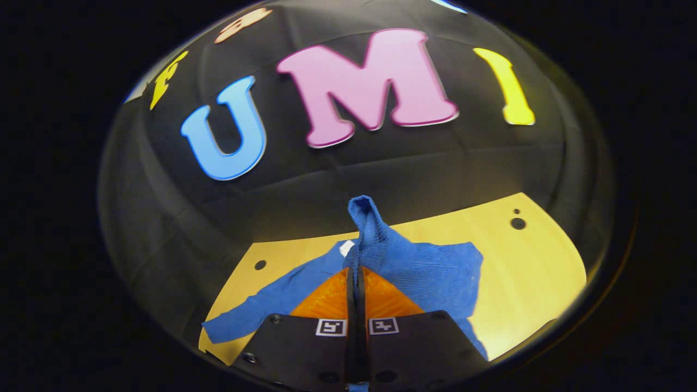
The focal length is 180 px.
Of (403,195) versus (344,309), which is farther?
(403,195)

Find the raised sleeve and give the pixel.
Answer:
(367, 223)

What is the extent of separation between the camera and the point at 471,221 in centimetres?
43.2

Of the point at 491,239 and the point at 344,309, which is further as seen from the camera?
the point at 491,239

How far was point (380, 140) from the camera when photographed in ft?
1.247

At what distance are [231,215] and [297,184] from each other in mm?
343

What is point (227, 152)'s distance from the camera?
16.15 inches

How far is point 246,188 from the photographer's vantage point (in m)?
0.486

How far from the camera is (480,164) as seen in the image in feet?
1.248

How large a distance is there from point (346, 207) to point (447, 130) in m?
0.366

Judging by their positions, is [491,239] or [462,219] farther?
[462,219]

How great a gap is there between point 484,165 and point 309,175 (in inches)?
19.68

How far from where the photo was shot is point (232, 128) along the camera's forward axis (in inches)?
14.58

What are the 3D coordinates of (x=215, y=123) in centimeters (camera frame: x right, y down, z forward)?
(-40.2, -26.0, 35.6)

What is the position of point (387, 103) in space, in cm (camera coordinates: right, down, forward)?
(8.3, -24.0, 32.4)

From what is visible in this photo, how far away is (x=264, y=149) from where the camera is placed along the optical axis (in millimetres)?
411

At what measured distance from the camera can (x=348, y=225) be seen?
562 millimetres

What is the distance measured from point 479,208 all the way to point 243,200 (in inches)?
31.13
